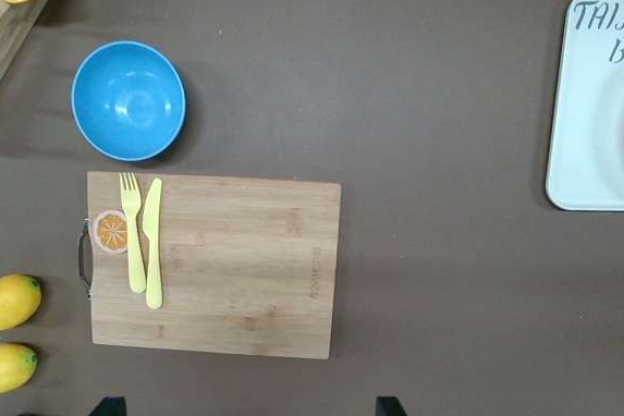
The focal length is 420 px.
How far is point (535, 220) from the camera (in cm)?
54.1
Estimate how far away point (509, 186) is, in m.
0.54
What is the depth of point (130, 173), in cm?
53.0
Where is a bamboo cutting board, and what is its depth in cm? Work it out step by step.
Location: (243, 266)
Opposite edges: (92, 256), (336, 272)
Span in the image = sqrt((336 - 92)**2 + (272 - 256)**2) = 245 px
True span ~ 31.9 cm
Depth = focal length * true span / span in the image = 420 * 31.9 / 245 = 54.7 cm
